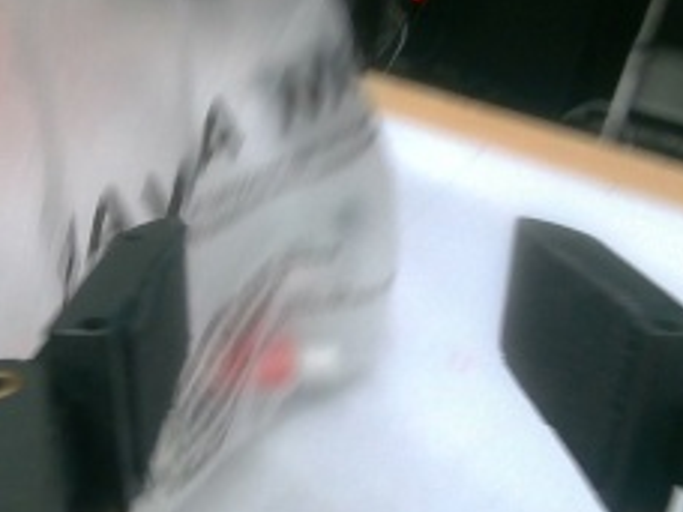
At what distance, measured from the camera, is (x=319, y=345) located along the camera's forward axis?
0.26 metres

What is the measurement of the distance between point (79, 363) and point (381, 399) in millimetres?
182

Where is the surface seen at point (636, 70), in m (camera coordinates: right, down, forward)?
(0.660, -0.418, 1.502)

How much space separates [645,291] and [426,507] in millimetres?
147

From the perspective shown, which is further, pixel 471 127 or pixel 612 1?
pixel 612 1

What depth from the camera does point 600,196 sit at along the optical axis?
0.38m

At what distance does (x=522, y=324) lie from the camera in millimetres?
102

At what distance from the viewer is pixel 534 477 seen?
0.720ft

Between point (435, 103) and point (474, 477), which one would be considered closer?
point (474, 477)

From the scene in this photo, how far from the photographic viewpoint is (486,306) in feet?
0.93

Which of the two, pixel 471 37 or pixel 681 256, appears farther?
pixel 471 37

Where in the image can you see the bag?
[67,175]

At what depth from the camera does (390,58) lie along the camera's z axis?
197.6cm

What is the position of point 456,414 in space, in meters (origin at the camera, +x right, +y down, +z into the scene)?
(0.041, 0.057, 0.239)

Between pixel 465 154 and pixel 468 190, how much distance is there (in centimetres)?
5.2

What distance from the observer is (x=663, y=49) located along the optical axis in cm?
149.4

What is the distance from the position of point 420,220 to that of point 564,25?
4.935 feet

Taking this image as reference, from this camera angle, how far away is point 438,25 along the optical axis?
76.93 inches
